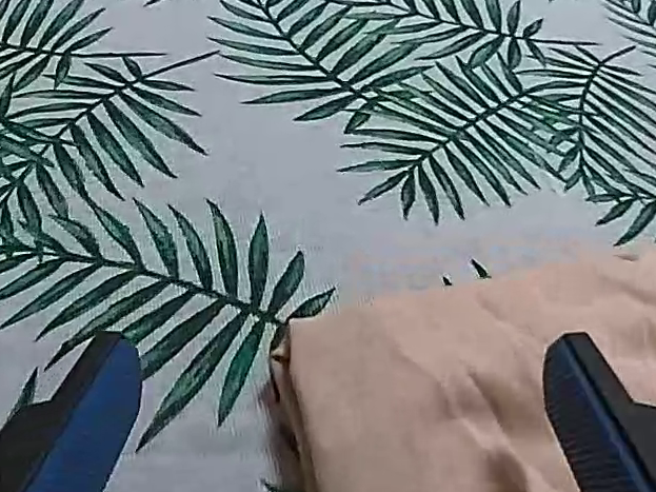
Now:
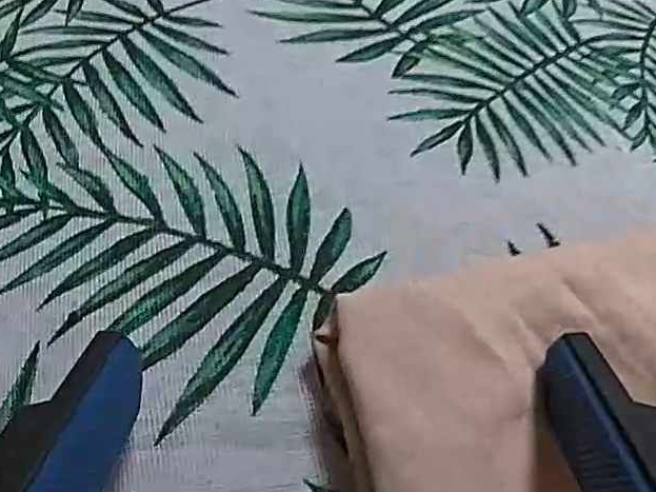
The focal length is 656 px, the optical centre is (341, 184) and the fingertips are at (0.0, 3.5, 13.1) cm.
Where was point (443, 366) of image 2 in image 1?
[385, 380]
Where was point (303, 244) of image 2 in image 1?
[262, 283]
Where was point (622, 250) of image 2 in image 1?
[547, 279]
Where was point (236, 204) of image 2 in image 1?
[204, 250]
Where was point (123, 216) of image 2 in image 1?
[108, 260]
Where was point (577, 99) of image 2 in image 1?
[515, 146]
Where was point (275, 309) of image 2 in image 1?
[237, 338]
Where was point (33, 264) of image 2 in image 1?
[30, 302]
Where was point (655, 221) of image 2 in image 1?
[582, 254]
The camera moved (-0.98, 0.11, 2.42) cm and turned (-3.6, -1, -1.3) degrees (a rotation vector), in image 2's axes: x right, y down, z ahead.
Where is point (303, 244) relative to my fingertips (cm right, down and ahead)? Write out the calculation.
In image 1: (262, 283)
Lens distortion: small
Without the rotation = (262, 283) rotated by (3.6, 1, 1.3) degrees = (272, 239)
Shift in x = 272 - 303 = -31 px
Pixels from centre = 272 - 341 = -69 px
Depth = (focal length * move right - pixels from centre * move ahead) / shift = (656 * (-0.98) - (-69) * 2.42) / (-31) = (-642.88 - (-166.98)) / (-31) = -475.9 / (-31) = 15.4 cm
Right of the camera = (x - centre x) * depth / focal length = (303 - 341) * 15.4 / 656 = -0.9 cm
Down from the camera = (y - centre y) * depth / focal length = (244 - 184) * 15.4 / 656 = 1.4 cm
From the fingertips = (right, down, depth) - fingertips = (-0.9, 1.4, 15.4) - (0.0, 3.5, 13.1) = (-0.9, -2.1, 2.3) cm
Would closing now pinch that exact spot? no
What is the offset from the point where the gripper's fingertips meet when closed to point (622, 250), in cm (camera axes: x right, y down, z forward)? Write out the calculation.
In image 1: (547, 279)
Lens distortion: too large to triangulate
Depth by eye ≈ 14.1 cm
Right of the camera ≈ 6.5 cm
Down from the camera ≈ 1.5 cm
From the fingertips = (right, down, depth) - fingertips = (6.5, 1.5, 14.1) - (0.0, 3.5, 13.1) = (6.5, -2.0, 1.0) cm
Would closing now pinch that exact spot? no
